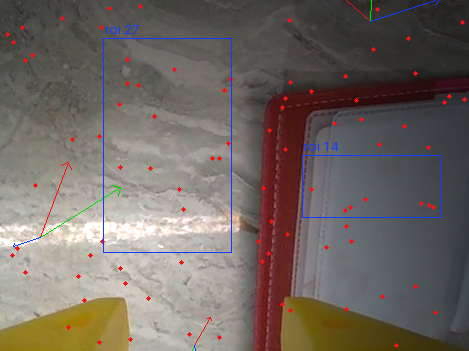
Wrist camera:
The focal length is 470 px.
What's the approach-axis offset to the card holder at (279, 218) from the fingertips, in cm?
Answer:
4.7
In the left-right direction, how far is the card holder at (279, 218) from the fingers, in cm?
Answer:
right: 2.2
